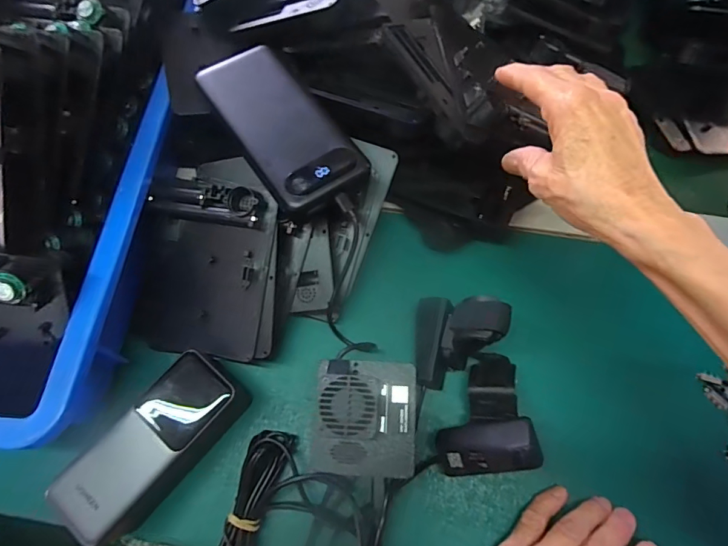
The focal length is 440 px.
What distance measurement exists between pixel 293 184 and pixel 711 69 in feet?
1.44

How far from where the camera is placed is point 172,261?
36.2 centimetres

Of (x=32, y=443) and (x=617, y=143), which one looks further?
(x=32, y=443)

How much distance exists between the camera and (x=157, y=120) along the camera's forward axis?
14.28 inches

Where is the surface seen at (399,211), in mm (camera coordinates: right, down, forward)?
(34, -59, 419)

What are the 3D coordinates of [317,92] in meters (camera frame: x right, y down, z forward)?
(-0.038, -0.149, 0.360)

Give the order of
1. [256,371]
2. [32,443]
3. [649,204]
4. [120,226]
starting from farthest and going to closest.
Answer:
[256,371], [120,226], [32,443], [649,204]

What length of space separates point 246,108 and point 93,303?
181mm

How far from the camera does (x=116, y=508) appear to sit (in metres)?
0.29

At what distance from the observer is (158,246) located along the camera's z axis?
0.37 metres

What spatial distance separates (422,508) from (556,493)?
0.324 feet

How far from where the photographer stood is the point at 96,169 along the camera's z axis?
33.7 cm

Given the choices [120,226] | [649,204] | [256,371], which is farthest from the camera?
[256,371]

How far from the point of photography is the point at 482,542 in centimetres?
31.9

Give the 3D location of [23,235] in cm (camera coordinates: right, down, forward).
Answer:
(-21.9, -2.5, 28.6)

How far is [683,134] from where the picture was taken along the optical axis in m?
0.43

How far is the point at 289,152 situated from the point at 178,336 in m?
0.17

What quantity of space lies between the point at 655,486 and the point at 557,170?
261 mm

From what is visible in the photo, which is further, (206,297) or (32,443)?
(206,297)

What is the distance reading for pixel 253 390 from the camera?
361 mm

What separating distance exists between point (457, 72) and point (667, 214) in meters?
0.20

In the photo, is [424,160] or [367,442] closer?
[367,442]

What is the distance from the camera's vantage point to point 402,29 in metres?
0.33
